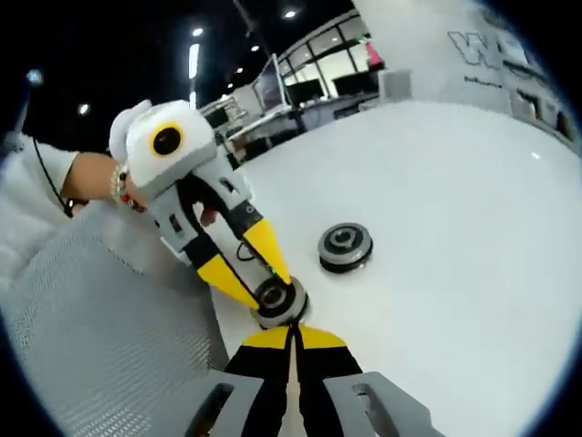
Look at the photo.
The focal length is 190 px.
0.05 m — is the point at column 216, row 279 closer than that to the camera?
nope
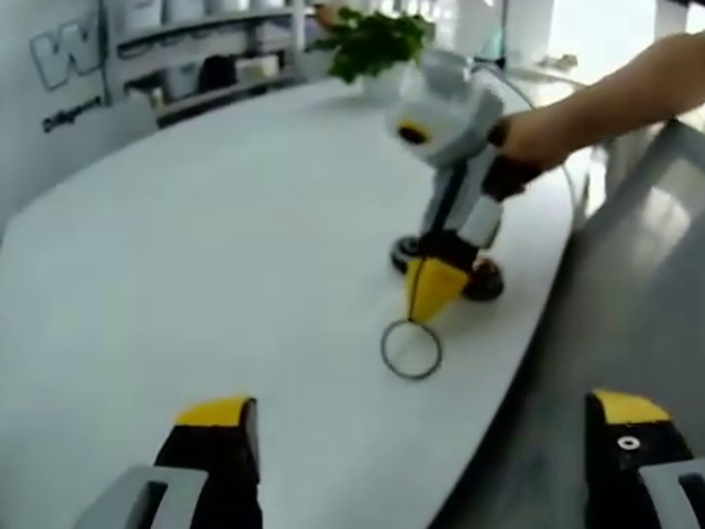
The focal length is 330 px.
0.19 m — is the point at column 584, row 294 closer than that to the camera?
nope
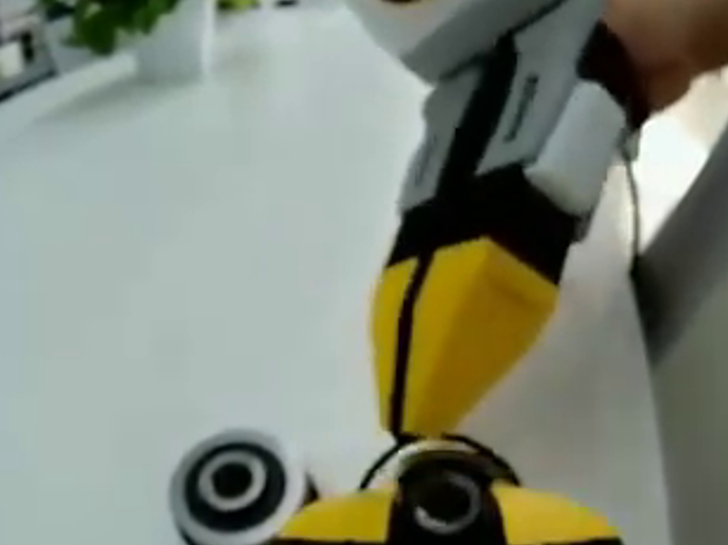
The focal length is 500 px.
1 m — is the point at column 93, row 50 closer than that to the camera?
yep
